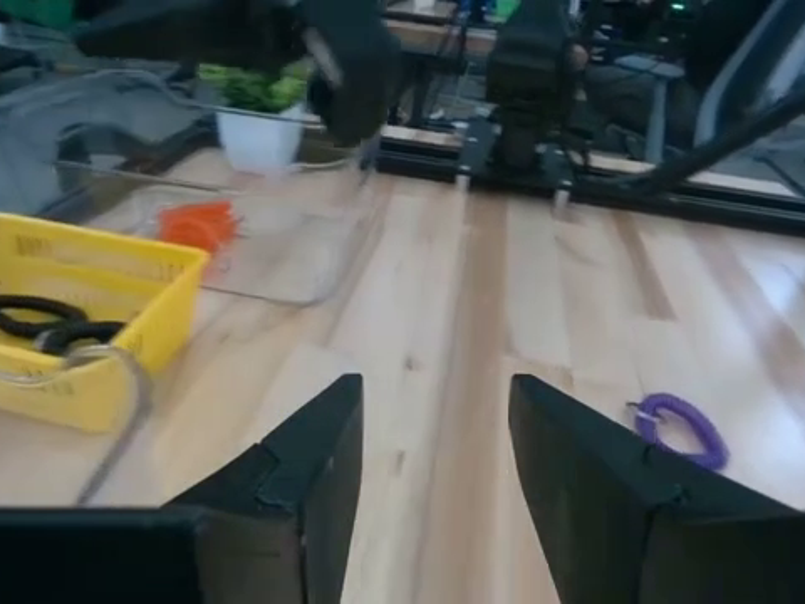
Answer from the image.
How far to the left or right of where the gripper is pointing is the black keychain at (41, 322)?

Left: 230mm

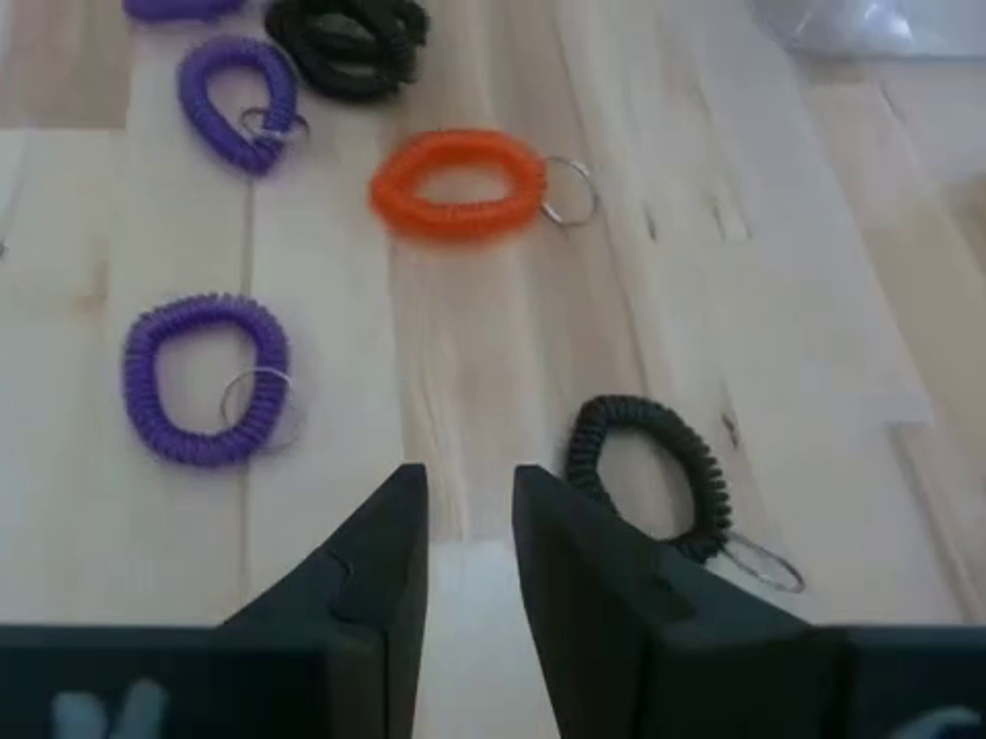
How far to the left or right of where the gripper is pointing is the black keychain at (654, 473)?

Right: 61mm

